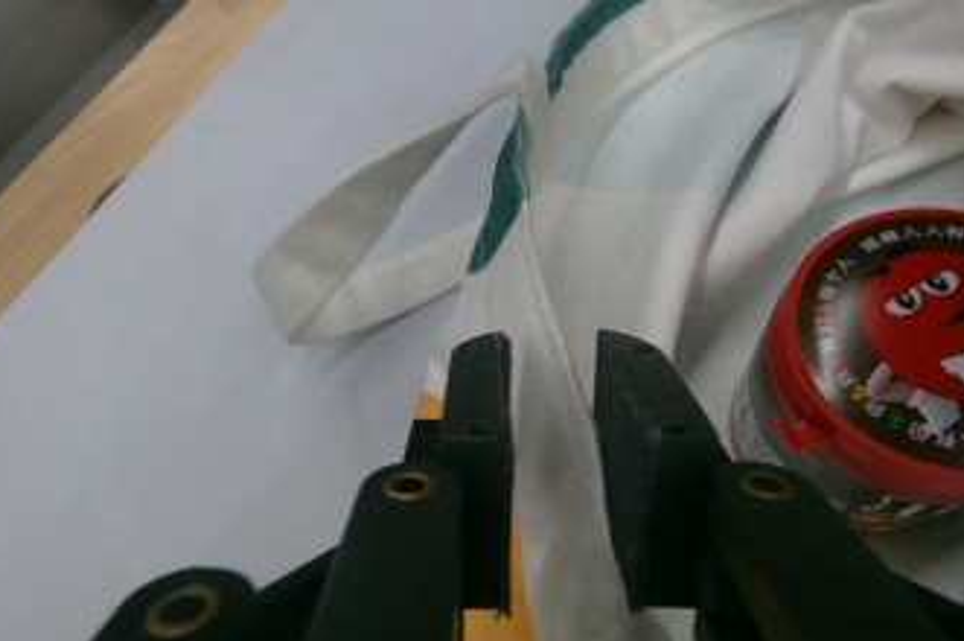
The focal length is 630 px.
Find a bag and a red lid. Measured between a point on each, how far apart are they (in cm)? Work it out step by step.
Bag: at (741, 123), depth ≈ 19.9 cm
Red lid: at (933, 351), depth ≈ 13.0 cm
Difference across the image ≈ 7.3 cm
Depth difference = 19.9 - 13.0 = 6.9 cm
Straight-line distance = √(difference across the image² + depth difference²) = √(7.3² + 6.9²) = 10.0 cm
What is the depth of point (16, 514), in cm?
24.0
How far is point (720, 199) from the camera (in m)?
0.190
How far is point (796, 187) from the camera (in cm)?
19.2
